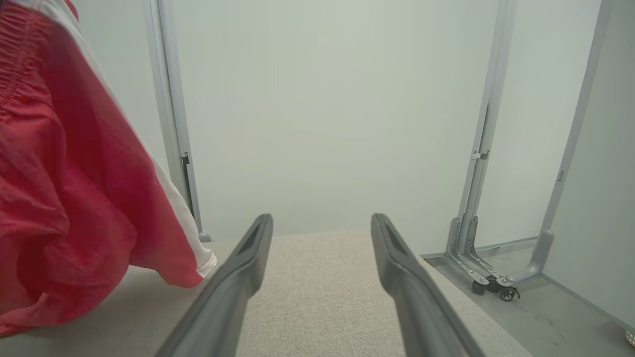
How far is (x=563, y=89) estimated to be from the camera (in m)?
0.83

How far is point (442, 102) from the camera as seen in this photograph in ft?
2.76

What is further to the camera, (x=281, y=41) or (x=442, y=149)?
(x=442, y=149)

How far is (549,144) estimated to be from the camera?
92.6 cm

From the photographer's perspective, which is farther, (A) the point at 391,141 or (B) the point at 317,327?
(A) the point at 391,141

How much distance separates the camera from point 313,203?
0.87 metres

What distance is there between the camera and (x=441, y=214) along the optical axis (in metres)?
0.99

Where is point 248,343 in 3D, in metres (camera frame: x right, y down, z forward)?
(-0.074, 0.155, 0.258)

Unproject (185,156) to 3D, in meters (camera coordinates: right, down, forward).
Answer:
(-0.402, -0.124, 0.742)

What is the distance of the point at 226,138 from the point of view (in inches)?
29.23

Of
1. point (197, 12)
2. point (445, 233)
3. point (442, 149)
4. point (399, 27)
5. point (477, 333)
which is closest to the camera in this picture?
point (477, 333)

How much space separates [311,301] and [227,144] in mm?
586

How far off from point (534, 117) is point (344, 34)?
0.76m

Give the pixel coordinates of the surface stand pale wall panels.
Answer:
(322, 109)

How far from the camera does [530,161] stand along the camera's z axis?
93.8 cm

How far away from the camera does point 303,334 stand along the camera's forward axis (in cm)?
27.4

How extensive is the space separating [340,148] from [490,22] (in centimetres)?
64.6

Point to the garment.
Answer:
[65,189]

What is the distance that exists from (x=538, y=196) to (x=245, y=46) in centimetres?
124.9
